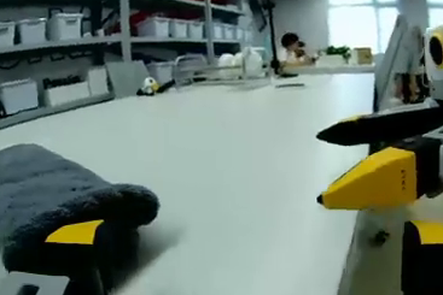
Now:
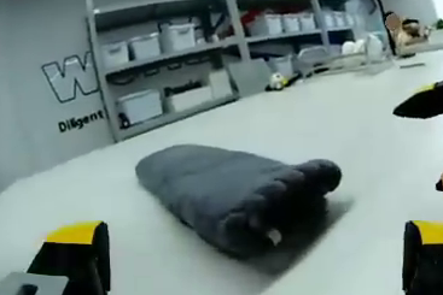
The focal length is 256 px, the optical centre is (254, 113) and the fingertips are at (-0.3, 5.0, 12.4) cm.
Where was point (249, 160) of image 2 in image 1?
[68, 174]
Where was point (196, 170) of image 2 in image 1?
[15, 178]
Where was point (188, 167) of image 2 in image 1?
[9, 174]
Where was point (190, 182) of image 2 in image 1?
[2, 192]
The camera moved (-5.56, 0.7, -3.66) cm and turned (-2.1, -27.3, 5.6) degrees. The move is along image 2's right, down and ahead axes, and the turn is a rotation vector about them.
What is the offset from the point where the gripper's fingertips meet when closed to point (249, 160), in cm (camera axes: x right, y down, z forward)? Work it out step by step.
In image 1: (68, 174)
Lens distortion: too large to triangulate
Depth by eye ≈ 28.2 cm
Right of the camera = (x − centre x) × depth ÷ focal length = (249 − 254) × 28.2 ÷ 256 = -0.6 cm
Down from the camera = (y − centre y) × depth ÷ focal length = (160 − 113) × 28.2 ÷ 256 = 5.2 cm
From the fingertips = (right, down, depth) − fingertips = (-0.6, 5.2, 28.2) − (-0.3, 5.0, 12.4) = (-0.3, 0.2, 15.8) cm
Between the fingers? no
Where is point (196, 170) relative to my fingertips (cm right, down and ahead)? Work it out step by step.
In image 1: (15, 178)
Lens distortion: too large to triangulate
Depth by eye ≈ 28.1 cm
Right of the camera ≈ -6.7 cm
Down from the camera ≈ 6.5 cm
From the fingertips = (right, down, depth) − fingertips = (-6.7, 6.5, 28.1) − (-0.3, 5.0, 12.4) = (-6.4, 1.5, 15.7) cm
Between the fingers? no
